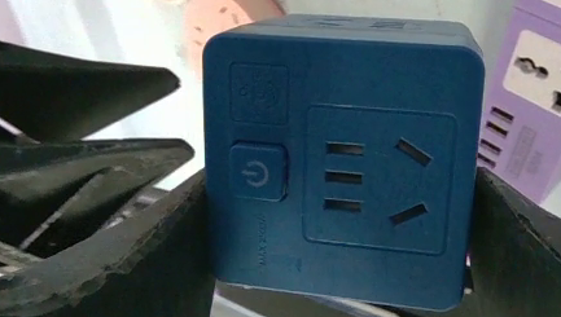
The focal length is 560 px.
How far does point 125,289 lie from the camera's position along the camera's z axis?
88mm

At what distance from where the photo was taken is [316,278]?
0.126 metres

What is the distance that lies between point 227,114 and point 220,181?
0.015m

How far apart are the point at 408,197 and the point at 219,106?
4.3 cm

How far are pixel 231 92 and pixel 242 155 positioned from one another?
13 mm

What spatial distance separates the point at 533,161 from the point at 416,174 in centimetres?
19.1

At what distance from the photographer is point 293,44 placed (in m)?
0.109

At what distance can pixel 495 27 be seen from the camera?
0.942 feet

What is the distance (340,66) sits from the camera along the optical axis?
10.8 centimetres

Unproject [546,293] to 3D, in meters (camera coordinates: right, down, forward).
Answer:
(0.041, 0.021, 0.083)

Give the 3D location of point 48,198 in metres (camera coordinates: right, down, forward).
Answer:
(-0.096, 0.016, 0.248)

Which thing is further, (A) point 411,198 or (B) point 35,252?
(B) point 35,252

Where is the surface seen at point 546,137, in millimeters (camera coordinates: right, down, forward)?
(131, -10, 261)

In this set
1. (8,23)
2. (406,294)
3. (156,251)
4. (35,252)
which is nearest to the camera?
(156,251)

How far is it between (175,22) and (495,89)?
0.330m

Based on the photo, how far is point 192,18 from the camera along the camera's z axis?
1.440 ft

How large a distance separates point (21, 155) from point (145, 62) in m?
0.372

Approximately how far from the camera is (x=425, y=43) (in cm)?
10.3

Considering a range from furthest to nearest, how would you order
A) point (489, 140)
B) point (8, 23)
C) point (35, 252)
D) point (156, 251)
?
point (8, 23) → point (489, 140) → point (35, 252) → point (156, 251)

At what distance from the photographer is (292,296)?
1.861 ft

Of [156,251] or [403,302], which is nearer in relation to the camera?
[156,251]

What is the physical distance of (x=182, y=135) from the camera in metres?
0.595

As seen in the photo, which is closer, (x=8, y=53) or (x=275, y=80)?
(x=275, y=80)
